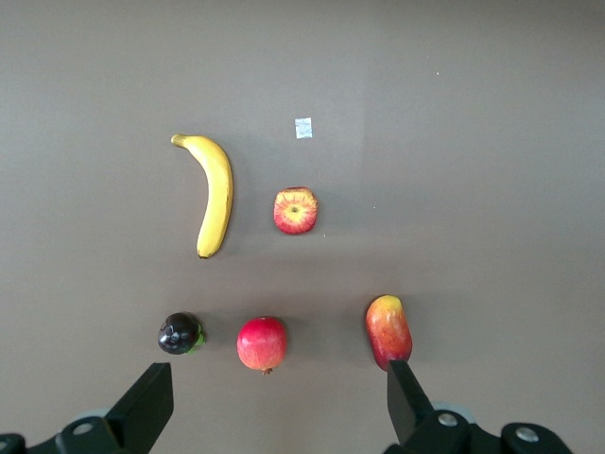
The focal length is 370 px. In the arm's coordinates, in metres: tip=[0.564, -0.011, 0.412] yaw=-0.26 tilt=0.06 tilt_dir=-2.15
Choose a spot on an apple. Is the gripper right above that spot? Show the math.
Apple: pixel (296, 211)
Spot straight below the gripper: (304, 230)
Gap right in the image: about -0.010 m
Gap up in the image: about 0.037 m
Image right, in the arm's axes = (cos(yaw), sin(yaw)) = (cos(-0.26), sin(-0.26)) = (0.966, -0.257)
Image up, in the arm's axes = (-sin(yaw), cos(yaw)) = (0.257, 0.966)
Move = gap right * image right + gap up * image up = -0.010 * (0.966, -0.257) + 0.037 * (0.257, 0.966) = (0.000, 0.038) m
Goal = tip + move = (0.564, -0.011) + (0.000, 0.038) = (0.564, 0.027) m
Distance to move = sqrt(0.000^2 + 0.038^2) = 0.038 m
Lined up (within 0.02 m)? 0.038 >= 0.02, so no
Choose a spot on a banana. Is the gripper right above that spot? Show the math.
Banana: pixel (214, 195)
Spot straight below the gripper: (304, 230)
Gap right in the image: about -0.131 m
Gap up in the image: about 0.060 m
Image right, in the arm's axes = (cos(yaw), sin(yaw)) = (cos(-0.26), sin(-0.26)) = (0.966, -0.257)
Image up, in the arm's axes = (-sin(yaw), cos(yaw)) = (0.257, 0.966)
Move = gap right * image right + gap up * image up = -0.131 * (0.966, -0.257) + 0.060 * (0.257, 0.966) = (-0.111, 0.092) m
Goal = tip + move = (0.564, -0.011) + (-0.111, 0.092) = (0.453, 0.081) m
Distance to move = sqrt((-0.111)^2 + 0.092^2) = 0.144 m
Lined up (within 0.02 m)? 0.144 >= 0.02, so no
